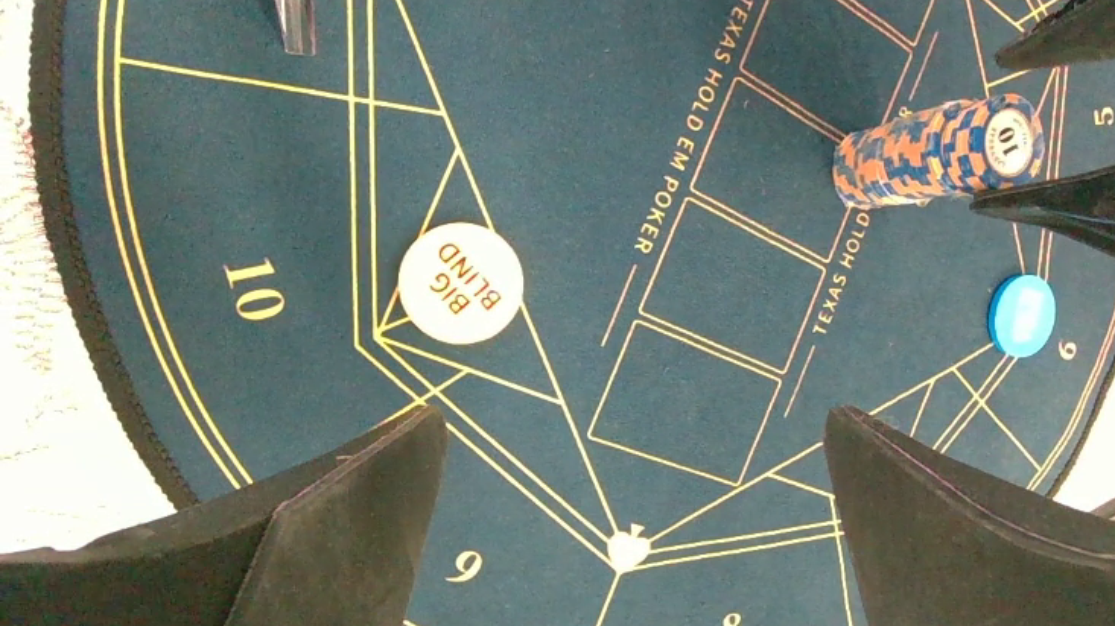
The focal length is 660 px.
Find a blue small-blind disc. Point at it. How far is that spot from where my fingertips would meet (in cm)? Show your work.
Where the fingertips would meet: pixel (638, 413), depth ≈ 14.9 cm
Blue small-blind disc: pixel (1022, 307), depth ≈ 39.2 cm
Forward = object depth - fingertip depth = 39.2 - 14.9 = 24.3 cm
Right of the fingertips ≈ 22.9 cm
Down from the fingertips ≈ -3.3 cm
Distance = √(forward² + right² + down²) = √(24.3² + 22.9² + (-3.3)²) = 33.6 cm
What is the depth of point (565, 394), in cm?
30.0
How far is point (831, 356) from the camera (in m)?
0.352
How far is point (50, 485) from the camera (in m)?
0.237
